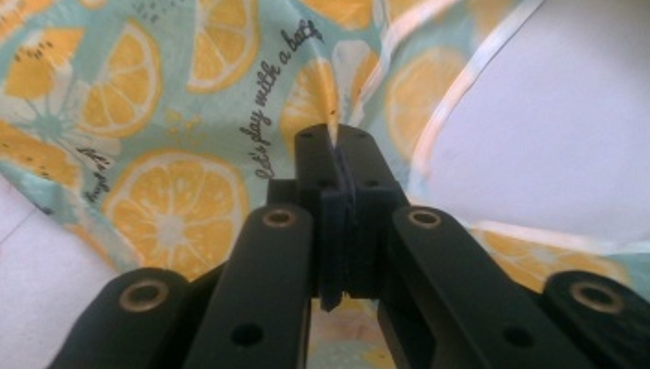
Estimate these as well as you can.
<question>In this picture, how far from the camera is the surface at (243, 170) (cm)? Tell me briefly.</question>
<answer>Roughly 13.8cm.</answer>
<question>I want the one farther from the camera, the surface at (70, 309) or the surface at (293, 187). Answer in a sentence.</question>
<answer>The surface at (70, 309) sits farther back.</answer>
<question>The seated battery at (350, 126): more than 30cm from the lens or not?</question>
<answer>I can't tell, because I don't see any seated battery.</answer>
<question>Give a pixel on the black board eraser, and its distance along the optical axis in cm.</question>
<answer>This photo doesn't show any black board eraser.</answer>
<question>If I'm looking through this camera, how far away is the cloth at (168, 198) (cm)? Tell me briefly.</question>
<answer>13.5cm or so.</answer>
